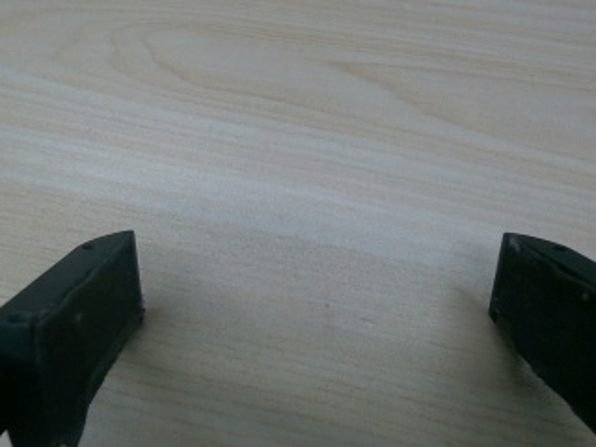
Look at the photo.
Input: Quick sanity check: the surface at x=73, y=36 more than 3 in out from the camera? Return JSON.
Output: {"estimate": true}
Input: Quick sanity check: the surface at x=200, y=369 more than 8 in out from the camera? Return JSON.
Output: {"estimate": false}
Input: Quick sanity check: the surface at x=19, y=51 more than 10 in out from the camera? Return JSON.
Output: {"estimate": false}
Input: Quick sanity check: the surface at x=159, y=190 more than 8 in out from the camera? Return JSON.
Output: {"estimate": false}
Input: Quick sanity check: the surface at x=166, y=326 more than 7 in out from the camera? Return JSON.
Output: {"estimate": false}
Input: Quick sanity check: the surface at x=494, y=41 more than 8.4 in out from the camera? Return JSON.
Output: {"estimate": false}
